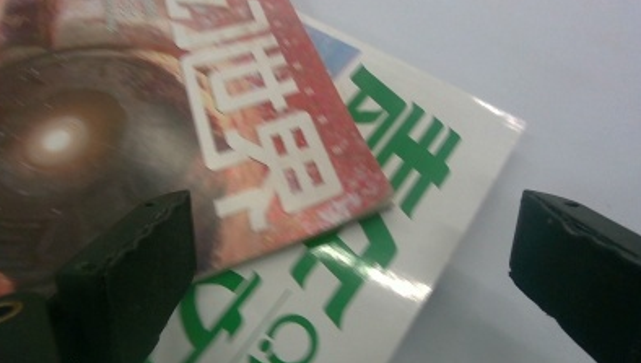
Estimate the distance from the camera to point 470,324. (Unit: metres) Use a full sentence.
The z-distance from the camera to point 470,324 is 0.116 m.
Guess how far point 283,129 is from the lens. (Unit: metres) Use a full sentence.
The camera sees point 283,129 at a depth of 0.128 m.
How far away from the viewer does point 33,199 sit (metres)? Use a full sentence.
The range from the camera to point 33,199 is 0.102 m.
